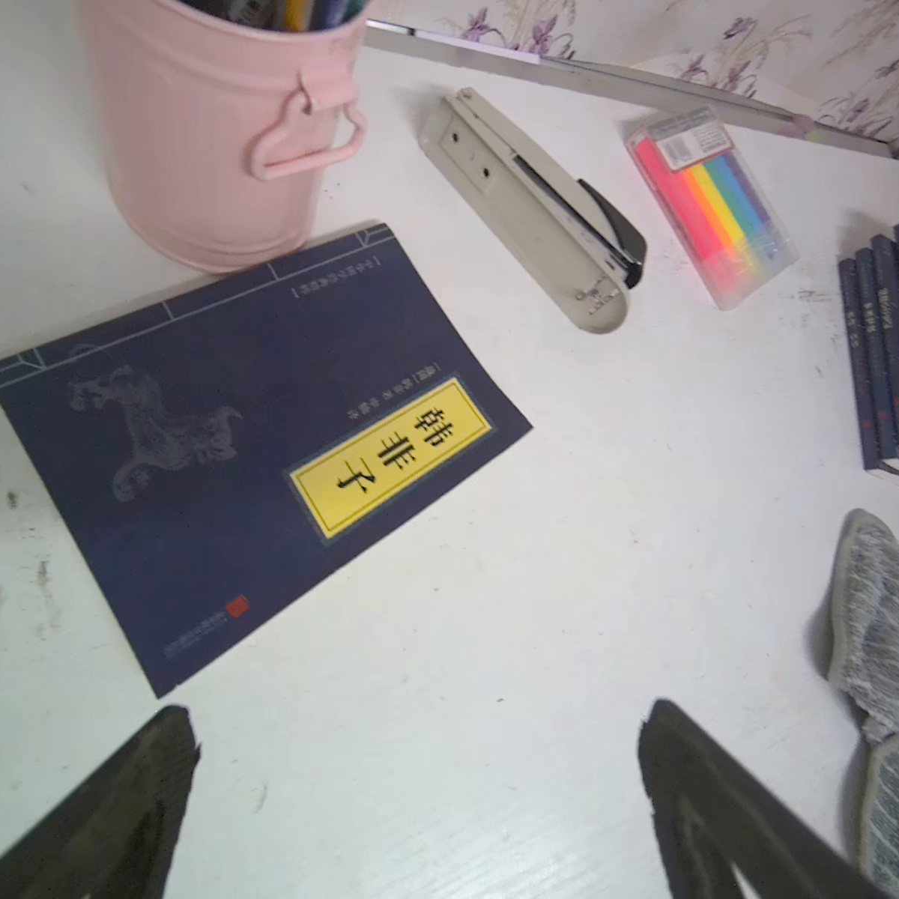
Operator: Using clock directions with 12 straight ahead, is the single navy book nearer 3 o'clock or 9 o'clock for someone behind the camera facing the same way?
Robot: 9 o'clock
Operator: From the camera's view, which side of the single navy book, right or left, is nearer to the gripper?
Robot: right
